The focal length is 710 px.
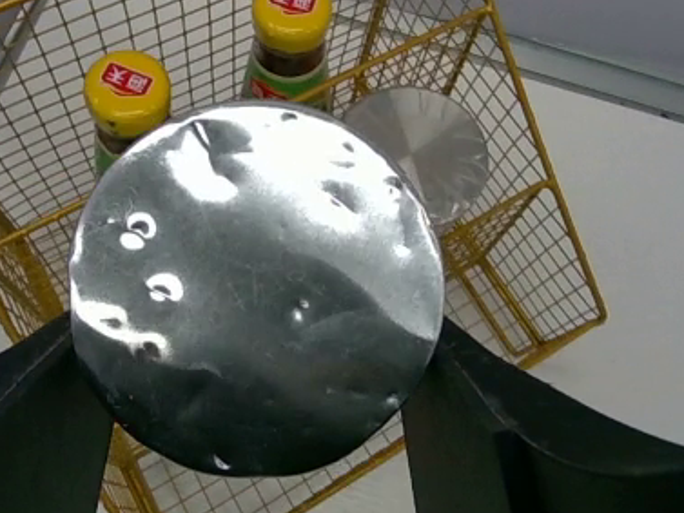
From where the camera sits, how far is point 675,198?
541 mm

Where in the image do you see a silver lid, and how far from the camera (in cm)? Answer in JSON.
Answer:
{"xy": [256, 287], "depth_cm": 10.7}

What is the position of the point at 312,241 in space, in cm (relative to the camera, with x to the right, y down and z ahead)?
(-0.5, -0.2, 10.8)

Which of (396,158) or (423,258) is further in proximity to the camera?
(396,158)

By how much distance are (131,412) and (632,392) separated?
446 mm

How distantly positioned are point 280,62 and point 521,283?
0.896ft

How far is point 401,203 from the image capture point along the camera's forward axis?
0.361 ft

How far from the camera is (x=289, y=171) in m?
0.108

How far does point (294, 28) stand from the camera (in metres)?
0.281

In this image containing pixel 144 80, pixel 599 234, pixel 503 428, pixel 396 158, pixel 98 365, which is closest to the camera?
pixel 503 428

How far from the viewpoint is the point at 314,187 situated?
0.356 feet

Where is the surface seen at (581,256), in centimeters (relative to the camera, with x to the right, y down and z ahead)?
(11.7, 0.0, 35.8)

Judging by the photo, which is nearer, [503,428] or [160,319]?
[503,428]

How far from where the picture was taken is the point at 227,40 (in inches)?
21.15

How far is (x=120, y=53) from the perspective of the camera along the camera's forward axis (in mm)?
265

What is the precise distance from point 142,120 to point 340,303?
0.590ft

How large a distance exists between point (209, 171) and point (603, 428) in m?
0.064

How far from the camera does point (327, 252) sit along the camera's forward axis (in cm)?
10.8

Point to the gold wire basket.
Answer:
[496,55]
